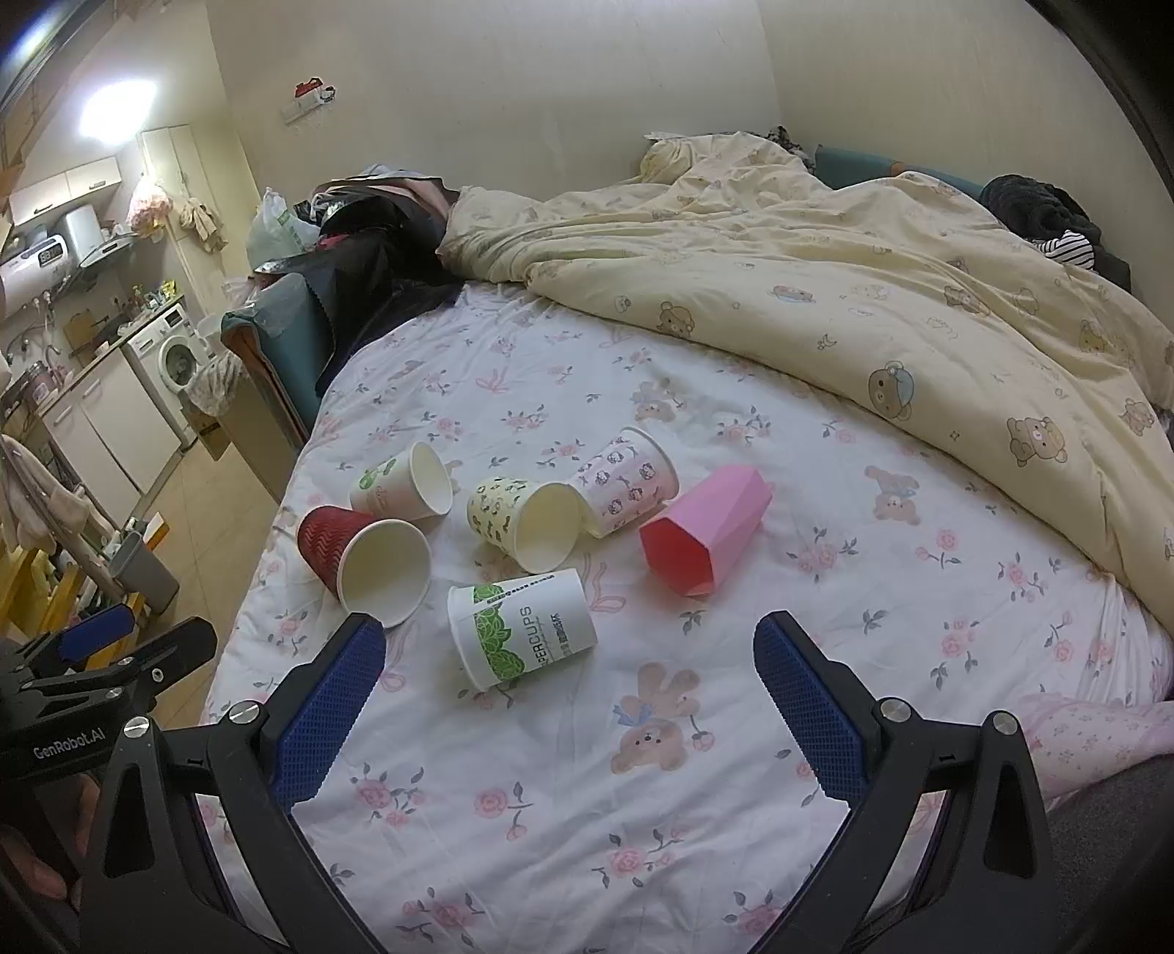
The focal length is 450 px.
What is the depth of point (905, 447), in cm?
33.0
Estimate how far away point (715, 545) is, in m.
0.27
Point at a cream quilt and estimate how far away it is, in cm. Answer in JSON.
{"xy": [890, 293], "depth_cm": 42.9}
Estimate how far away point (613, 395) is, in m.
0.51
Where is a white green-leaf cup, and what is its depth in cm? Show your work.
Location: (511, 627)
Edges: (456, 643), (585, 599)
Size in pixels = √((585 - 456)² + (643 - 599)²) = 136 px
Real size ≈ 8.1 cm
Depth = focal length · real size / size in pixels = 450 · 8.1 / 136 = 26.8 cm
